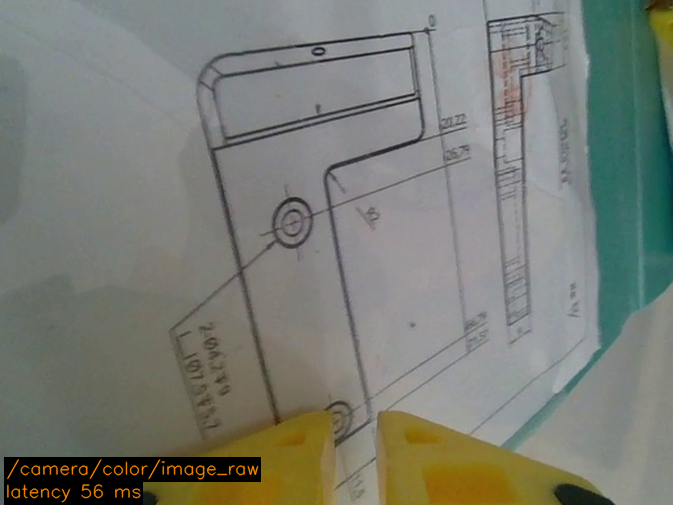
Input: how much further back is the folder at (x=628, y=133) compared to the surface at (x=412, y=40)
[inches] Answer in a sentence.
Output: The gap is 2.7 inches.
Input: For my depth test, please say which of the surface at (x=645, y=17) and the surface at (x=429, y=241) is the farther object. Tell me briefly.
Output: The surface at (x=645, y=17).
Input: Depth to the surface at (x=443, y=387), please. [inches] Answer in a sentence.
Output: It's about 4.8 inches away.
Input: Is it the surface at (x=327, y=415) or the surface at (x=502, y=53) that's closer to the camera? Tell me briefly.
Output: The surface at (x=327, y=415), I think.
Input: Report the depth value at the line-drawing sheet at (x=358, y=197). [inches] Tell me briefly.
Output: Maybe 3.8 inches.
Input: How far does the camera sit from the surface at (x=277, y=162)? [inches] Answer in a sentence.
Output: That's 3.3 inches.
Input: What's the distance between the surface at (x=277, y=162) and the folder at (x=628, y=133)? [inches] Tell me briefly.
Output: Around 5.5 inches.
